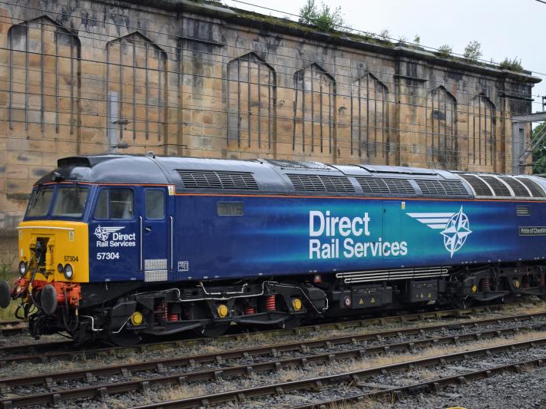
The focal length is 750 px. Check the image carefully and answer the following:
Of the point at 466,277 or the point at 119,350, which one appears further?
the point at 466,277

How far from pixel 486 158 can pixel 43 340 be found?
27.4m

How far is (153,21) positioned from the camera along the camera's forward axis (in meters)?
25.4

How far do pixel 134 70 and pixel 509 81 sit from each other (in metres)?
21.8

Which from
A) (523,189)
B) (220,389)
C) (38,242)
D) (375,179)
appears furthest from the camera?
(523,189)

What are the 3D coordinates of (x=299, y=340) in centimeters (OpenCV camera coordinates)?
(58, 301, 1660)

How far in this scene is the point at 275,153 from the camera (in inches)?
1123

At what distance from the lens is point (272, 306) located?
16.9 m

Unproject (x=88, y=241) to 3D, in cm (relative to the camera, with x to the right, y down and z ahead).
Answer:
(-336, 67, 1374)

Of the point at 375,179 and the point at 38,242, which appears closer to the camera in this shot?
the point at 38,242

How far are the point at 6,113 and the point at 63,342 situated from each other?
953cm

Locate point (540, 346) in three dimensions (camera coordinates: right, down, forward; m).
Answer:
(5.74, 3.05, 16.02)

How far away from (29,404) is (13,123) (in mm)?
13636

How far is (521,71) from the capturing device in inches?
1552

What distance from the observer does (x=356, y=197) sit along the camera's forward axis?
18.4m

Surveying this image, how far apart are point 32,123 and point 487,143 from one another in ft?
77.6

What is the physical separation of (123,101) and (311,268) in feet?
34.4

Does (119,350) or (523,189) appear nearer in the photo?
(119,350)

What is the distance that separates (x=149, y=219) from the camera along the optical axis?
14710 mm

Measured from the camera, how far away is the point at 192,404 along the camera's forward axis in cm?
1073

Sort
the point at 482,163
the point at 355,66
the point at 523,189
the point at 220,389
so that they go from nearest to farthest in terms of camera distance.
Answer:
the point at 220,389 → the point at 523,189 → the point at 355,66 → the point at 482,163

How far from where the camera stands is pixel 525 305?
22927 millimetres

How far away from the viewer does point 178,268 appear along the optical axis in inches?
594
